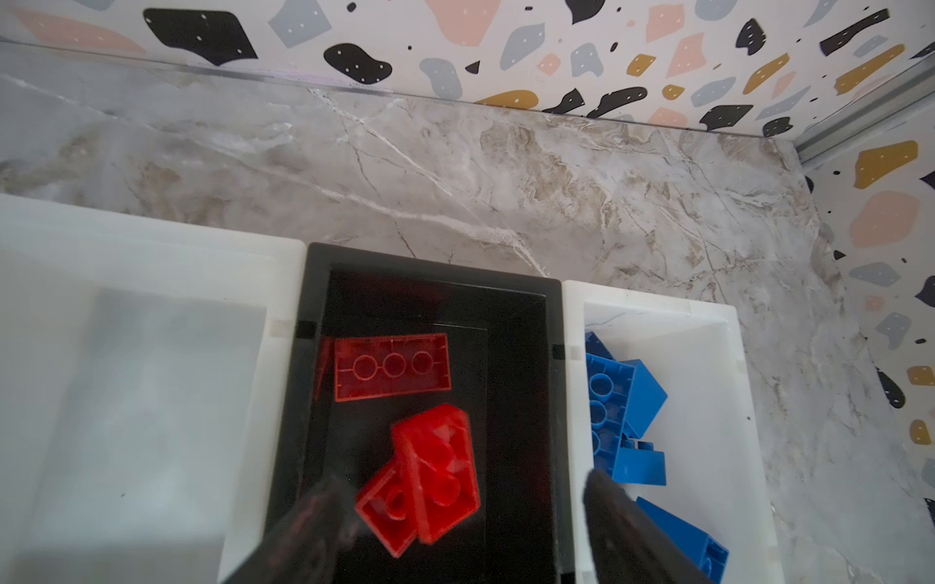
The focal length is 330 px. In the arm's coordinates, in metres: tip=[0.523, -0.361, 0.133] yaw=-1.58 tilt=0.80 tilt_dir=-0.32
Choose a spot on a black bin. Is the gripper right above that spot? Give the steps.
Black bin: pixel (368, 295)
Going straight down, the gripper lands at: (414, 462)
Gap right in the picture ~ -0.028 m
Gap up in the picture ~ 0.076 m
Picture right, in the arm's axes = (cos(yaw), sin(yaw)) = (cos(-1.58), sin(-1.58)) = (-0.009, -1.000)
Picture up, in the arm's axes = (-sin(yaw), cos(yaw)) = (1.000, -0.009)
Move = gap right * picture right + gap up * picture up = -0.028 * (-0.009, -1.000) + 0.076 * (1.000, -0.009) = (0.076, 0.027) m
Goal = tip + move = (0.523, -0.361) + (0.076, 0.027) = (0.599, -0.334) m
Distance to move = sqrt(0.076**2 + 0.027**2) = 0.081 m
Lined up (within 0.02 m)? 0.081 >= 0.02, so no
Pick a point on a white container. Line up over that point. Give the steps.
White container: pixel (683, 335)
Going straight down, the gripper lands at: (414, 462)
Gap right in the picture ~ 0.172 m
Gap up in the picture ~ 0.066 m
Picture right, in the arm's axes = (cos(yaw), sin(yaw)) = (cos(-1.58), sin(-1.58)) = (-0.009, -1.000)
Picture up, in the arm's axes = (-sin(yaw), cos(yaw)) = (1.000, -0.009)
Move = gap right * picture right + gap up * picture up = 0.172 * (-0.009, -1.000) + 0.066 * (1.000, -0.009) = (0.064, -0.173) m
Goal = tip + move = (0.523, -0.361) + (0.064, -0.173) = (0.587, -0.534) m
Distance to move = sqrt(0.064**2 + (-0.173)**2) = 0.184 m
Already lined up (within 0.02 m)? 0.184 >= 0.02, so no
